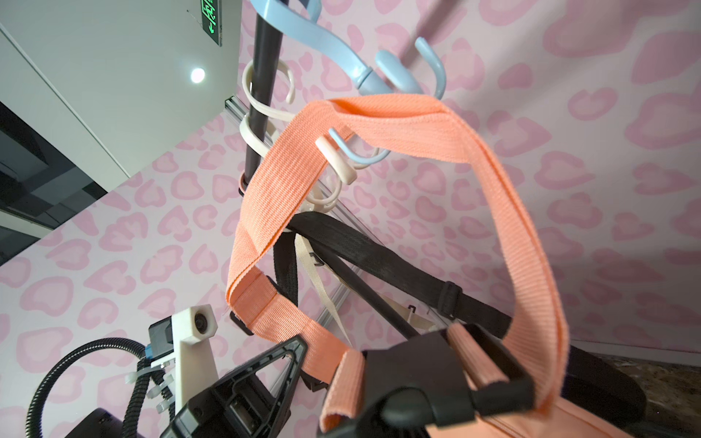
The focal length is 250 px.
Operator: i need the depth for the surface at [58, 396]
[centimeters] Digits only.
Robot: 53.9
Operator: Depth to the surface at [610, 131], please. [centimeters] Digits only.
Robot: 28.2
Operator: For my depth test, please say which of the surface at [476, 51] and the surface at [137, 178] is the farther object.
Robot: surface at [137, 178]
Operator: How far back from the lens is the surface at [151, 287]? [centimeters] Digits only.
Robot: 63.2
